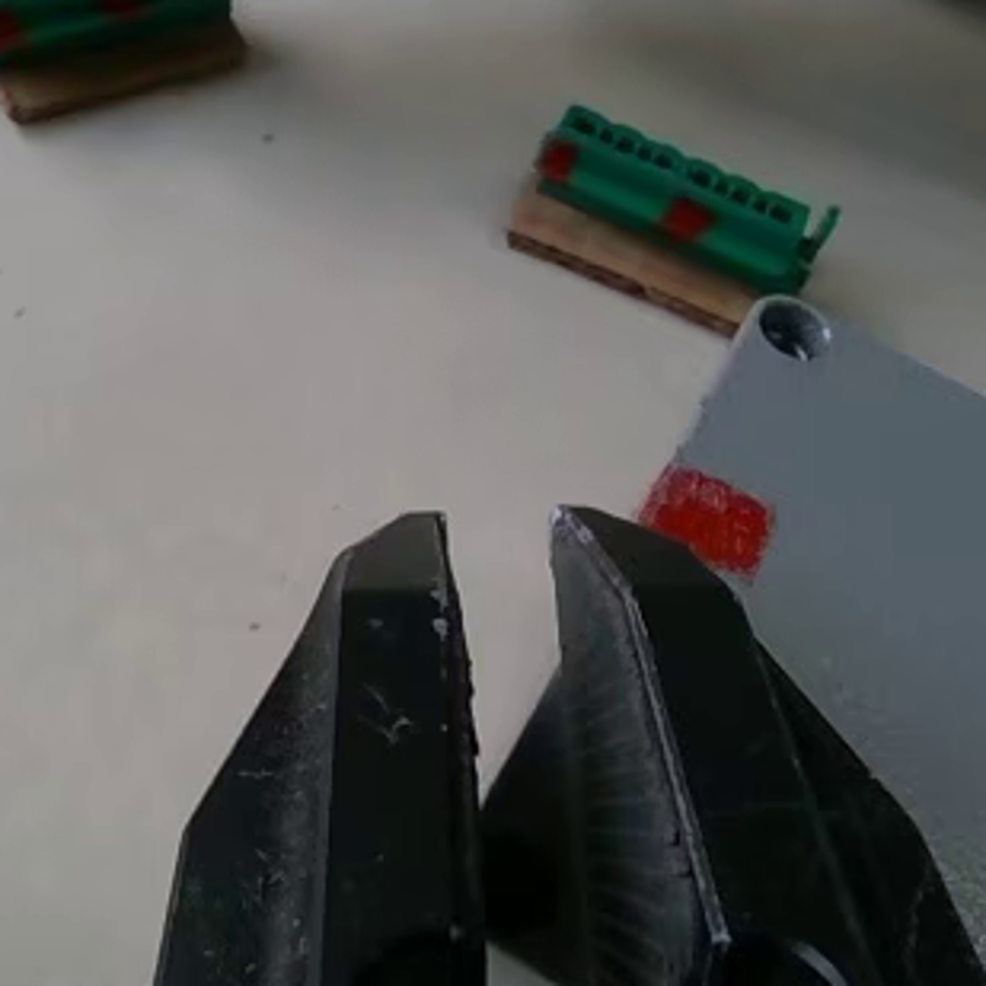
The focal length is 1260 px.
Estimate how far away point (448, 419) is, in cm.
19.0
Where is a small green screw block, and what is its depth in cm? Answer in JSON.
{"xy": [627, 180], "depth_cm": 20.4}
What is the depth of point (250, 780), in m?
0.071
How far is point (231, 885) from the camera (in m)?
0.064
